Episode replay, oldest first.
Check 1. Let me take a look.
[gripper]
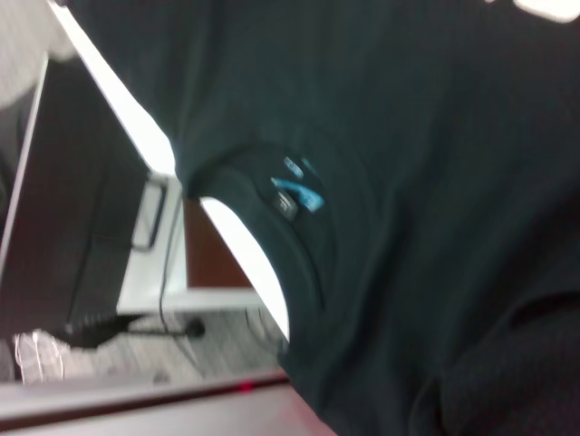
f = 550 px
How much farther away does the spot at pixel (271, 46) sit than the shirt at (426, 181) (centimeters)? 7.6 centimetres
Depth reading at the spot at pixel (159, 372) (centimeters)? 108.5 centimetres
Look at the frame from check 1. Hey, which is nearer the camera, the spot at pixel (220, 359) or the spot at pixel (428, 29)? The spot at pixel (428, 29)
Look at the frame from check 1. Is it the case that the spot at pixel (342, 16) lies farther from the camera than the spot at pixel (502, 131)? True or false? True
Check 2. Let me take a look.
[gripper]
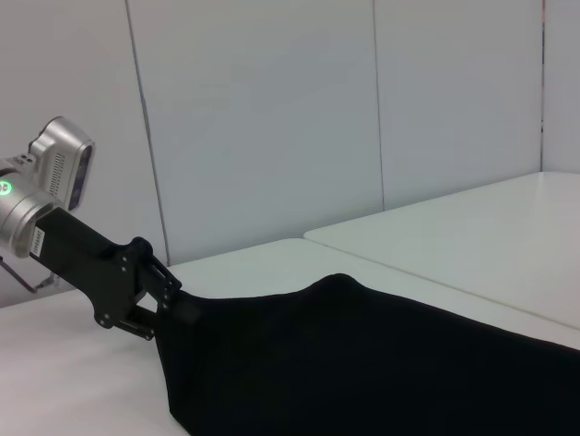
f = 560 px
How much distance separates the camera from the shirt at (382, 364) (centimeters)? 43.8 centimetres
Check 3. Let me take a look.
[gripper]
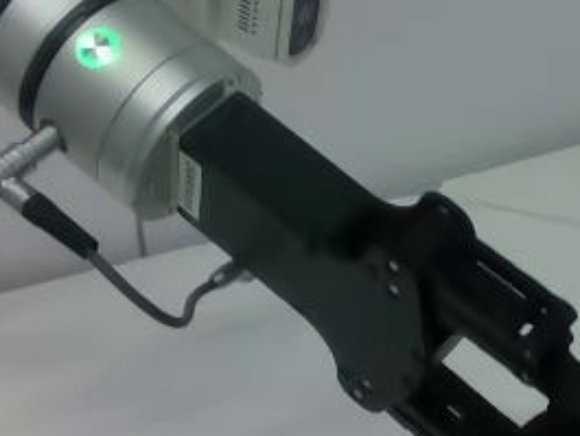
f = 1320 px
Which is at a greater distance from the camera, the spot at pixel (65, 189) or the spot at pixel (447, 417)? The spot at pixel (65, 189)
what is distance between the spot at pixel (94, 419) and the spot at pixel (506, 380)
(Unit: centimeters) 17.1 centimetres
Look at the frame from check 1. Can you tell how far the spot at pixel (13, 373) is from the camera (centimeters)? 110.2 centimetres
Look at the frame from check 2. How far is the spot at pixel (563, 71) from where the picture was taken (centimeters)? 102.7 centimetres
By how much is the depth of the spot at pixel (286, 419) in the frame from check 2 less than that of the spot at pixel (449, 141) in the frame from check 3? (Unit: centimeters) 55.5 centimetres
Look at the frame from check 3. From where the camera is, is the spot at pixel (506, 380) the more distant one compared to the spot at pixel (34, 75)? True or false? True
